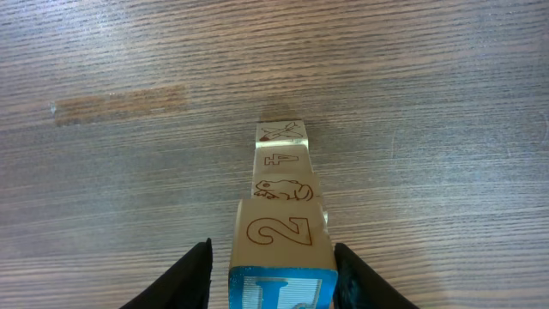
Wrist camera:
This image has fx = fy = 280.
Along the line the hand is pointing, how far ahead of the fingertips does the top cube lie? Tell me briefly. Answer: Around 0.086 meters to go.
Is the gripper lined up with the top cube to within 0.029 meters? Answer: Yes.
